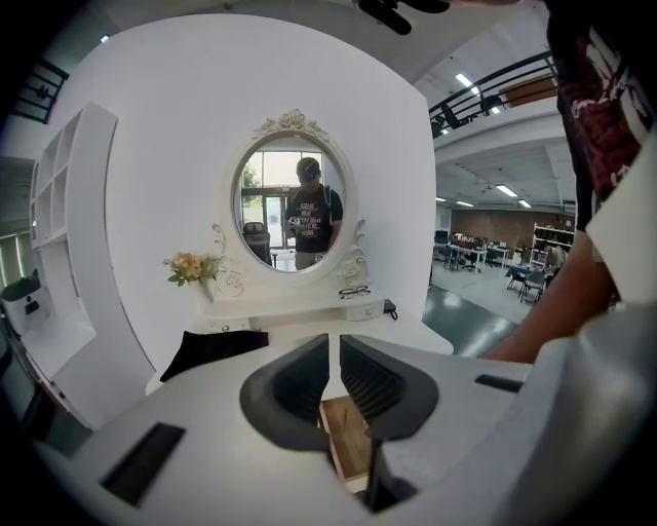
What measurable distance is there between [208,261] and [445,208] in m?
6.006

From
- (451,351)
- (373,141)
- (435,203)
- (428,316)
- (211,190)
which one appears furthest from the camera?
(428,316)

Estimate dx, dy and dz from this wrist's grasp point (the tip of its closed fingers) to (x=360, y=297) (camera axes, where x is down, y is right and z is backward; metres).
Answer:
(0.094, 0.118, -0.513)

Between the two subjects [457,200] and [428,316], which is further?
[457,200]

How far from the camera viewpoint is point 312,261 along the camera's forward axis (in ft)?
2.149

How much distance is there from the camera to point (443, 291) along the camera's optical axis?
2.613 m

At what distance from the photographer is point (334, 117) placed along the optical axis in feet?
1.658

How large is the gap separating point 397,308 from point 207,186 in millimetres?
934

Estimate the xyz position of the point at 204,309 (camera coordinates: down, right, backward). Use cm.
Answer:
(19.0, -49.6, -50.0)

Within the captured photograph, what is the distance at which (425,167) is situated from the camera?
689mm

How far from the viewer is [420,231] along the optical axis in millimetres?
758

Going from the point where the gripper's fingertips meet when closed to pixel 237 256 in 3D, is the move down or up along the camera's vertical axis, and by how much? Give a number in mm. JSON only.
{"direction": "up", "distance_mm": 74}

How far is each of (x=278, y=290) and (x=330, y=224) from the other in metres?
0.348

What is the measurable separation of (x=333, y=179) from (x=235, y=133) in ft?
1.394

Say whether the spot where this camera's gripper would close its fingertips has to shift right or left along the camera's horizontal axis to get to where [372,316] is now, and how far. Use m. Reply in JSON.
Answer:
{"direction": "right", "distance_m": 0.166}

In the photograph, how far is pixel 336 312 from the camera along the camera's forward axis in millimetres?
621

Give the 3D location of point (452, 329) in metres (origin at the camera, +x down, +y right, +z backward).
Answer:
(0.918, 1.653, -1.688)

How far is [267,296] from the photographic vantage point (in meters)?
0.612

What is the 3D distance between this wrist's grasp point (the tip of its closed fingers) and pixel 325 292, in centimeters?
54.9

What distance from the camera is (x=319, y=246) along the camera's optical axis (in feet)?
2.128

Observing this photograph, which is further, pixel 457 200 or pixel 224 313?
pixel 457 200

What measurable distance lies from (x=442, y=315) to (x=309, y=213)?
8.027 ft

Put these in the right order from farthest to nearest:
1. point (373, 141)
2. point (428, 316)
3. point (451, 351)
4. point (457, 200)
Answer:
point (457, 200), point (428, 316), point (373, 141), point (451, 351)

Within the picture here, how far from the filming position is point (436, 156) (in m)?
2.216

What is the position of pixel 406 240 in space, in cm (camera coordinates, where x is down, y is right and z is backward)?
(-10.6, 38.5, -74.0)

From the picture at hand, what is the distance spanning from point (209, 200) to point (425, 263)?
1.082 m

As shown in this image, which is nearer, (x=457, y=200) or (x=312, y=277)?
(x=312, y=277)
